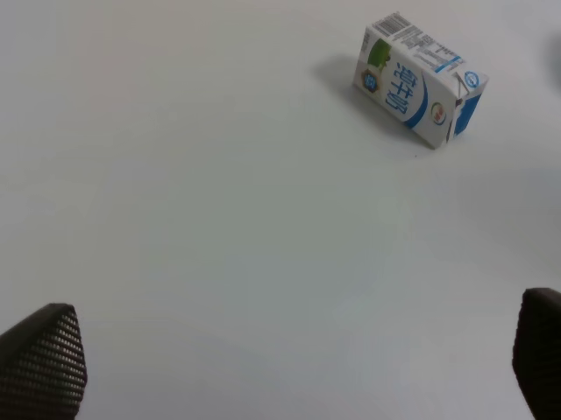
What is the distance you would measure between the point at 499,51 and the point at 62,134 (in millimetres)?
419

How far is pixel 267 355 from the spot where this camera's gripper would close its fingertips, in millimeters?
241

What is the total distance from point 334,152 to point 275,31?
159mm

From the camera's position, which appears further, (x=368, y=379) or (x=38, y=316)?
(x=368, y=379)

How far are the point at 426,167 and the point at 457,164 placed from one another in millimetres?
27

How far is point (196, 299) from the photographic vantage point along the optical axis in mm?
369

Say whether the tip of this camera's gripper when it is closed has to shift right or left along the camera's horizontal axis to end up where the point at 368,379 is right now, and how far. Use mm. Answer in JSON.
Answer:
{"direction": "right", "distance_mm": 52}

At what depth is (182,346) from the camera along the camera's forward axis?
350 mm

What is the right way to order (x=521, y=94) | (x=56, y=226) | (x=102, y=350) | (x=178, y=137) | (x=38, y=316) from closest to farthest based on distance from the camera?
(x=38, y=316)
(x=102, y=350)
(x=56, y=226)
(x=178, y=137)
(x=521, y=94)

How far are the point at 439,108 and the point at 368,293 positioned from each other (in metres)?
0.164

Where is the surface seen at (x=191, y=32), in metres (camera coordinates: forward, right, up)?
(0.518, -0.088, 0.172)

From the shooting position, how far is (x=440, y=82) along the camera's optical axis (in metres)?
0.418

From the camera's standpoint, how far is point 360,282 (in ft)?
1.267

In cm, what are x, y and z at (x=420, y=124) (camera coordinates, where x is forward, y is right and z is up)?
(45.8, 11.7, 7.4)

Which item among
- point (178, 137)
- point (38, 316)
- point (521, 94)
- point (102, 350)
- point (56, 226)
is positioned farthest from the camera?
point (521, 94)

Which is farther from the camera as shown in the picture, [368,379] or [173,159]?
[173,159]

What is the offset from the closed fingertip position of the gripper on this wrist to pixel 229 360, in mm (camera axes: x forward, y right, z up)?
(227, -39, -69)

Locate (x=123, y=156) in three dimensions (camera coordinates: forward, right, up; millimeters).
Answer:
(431, -128, 44)

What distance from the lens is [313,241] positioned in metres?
0.402

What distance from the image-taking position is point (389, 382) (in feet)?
1.143

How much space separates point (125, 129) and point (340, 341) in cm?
24.5

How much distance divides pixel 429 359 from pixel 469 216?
12.6 centimetres

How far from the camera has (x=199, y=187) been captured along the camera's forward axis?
42.0 centimetres

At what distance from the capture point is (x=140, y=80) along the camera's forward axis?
478mm

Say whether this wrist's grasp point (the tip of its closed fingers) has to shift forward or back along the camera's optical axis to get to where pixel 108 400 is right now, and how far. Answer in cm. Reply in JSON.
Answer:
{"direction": "forward", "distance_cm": 20.8}

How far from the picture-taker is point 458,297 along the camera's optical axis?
387mm
